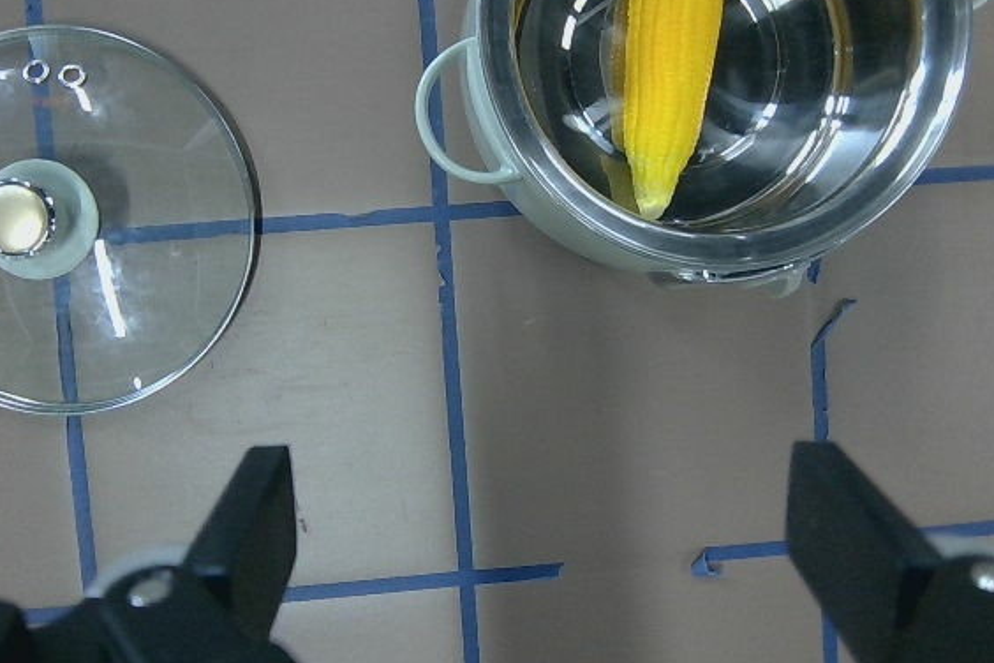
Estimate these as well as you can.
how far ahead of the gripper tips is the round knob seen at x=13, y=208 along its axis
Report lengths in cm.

28.7

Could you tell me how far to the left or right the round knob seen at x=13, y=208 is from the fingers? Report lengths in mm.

270 left

